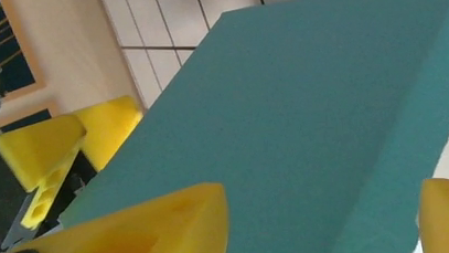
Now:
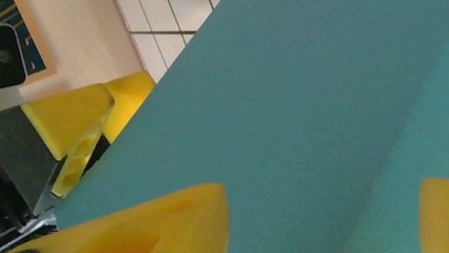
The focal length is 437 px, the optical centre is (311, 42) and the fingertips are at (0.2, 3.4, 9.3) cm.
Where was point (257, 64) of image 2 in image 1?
[258, 80]
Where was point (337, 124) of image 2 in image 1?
[331, 131]
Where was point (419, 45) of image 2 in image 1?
[401, 63]
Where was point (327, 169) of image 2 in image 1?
[323, 169]
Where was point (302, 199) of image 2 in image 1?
[298, 195]
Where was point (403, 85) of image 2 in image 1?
[386, 96]
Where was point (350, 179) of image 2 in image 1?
[342, 175]
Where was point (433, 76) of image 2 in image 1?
[414, 89]
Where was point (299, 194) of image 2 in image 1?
[295, 192]
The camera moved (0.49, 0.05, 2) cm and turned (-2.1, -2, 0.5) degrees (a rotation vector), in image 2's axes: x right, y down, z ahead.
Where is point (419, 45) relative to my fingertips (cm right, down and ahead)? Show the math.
Same point in image 1: (401, 63)
Lens distortion: small
With the camera's turn undone = (401, 63) rotated by (2.1, 2, -0.5) degrees = (417, 46)
Disparity in x = 417 − 419 = -2 px, too small to triangulate
Depth by eye ≈ 12.5 cm
Right of the camera = (x − centre x) × depth ÷ focal length = (419 − 311) × 12.5 ÷ 437 = 3.1 cm
Down from the camera = (y − centre y) × depth ÷ focal length = (45 − 42) × 12.5 ÷ 437 = 0.1 cm
From the fingertips = (right, down, depth) − fingertips = (3.1, 0.1, 12.5) − (0.2, 3.4, 9.3) = (2.9, -3.3, 3.2) cm
Between the fingers? no
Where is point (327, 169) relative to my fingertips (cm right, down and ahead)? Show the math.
Same point in image 1: (323, 169)
Lens distortion: small
With the camera's turn undone = (323, 169) rotated by (2.1, 2, -0.5) degrees = (339, 152)
Disparity in y = 152 − 169 = -17 px
Pixels from centre = 152 − 42 = 110 px
Depth = (focal length × move down − pixels from centre × move ahead) ÷ disparity = (437 × 0.05 − 110 × 2) ÷ (-17) = (21.85 − 220) ÷ (-17) = -198.15 ÷ (-17) = 11.7 cm
Right of the camera = (x − centre x) × depth ÷ focal length = (327 − 311) × 11.7 ÷ 437 = 0.4 cm
Down from the camera = (y − centre y) × depth ÷ focal length = (169 − 42) × 11.7 ÷ 437 = 3.4 cm
From the fingertips = (right, down, depth) − fingertips = (0.4, 3.4, 11.7) − (0.2, 3.4, 9.3) = (0.2, 0.0, 2.4) cm
Between the fingers? no
